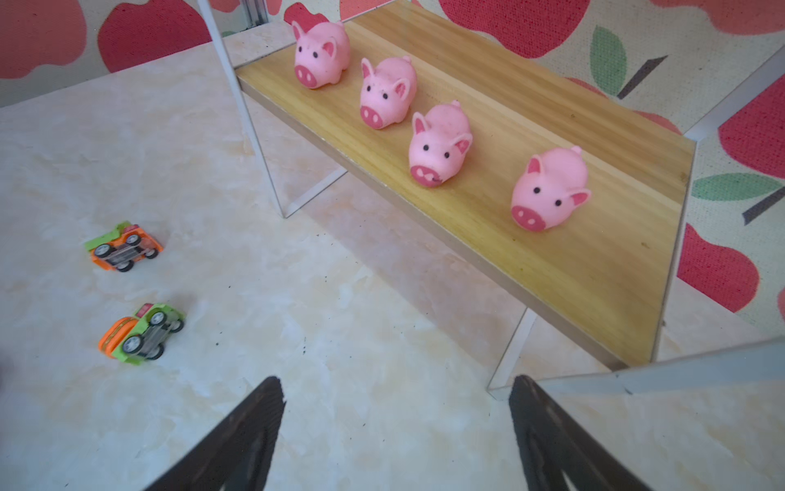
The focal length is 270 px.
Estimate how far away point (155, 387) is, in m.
0.23
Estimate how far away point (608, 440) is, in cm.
24.6
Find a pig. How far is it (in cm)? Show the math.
Pixel: (549, 193)
Edges: (538, 154), (559, 223)
Size in the image = sqrt((559 - 538)^2 + (223 - 154)^2) = 72 px
Actual size: about 3.4 cm
Depth = focal length * actual size / size in the image = 270 * 3.4 / 72 = 12.8 cm
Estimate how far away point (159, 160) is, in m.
0.35
